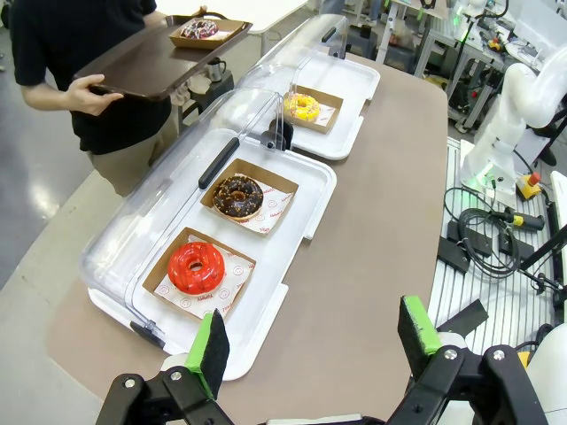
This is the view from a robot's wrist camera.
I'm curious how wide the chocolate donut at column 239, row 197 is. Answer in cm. 9.1 cm
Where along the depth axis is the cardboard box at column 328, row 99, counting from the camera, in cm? 79.7 cm
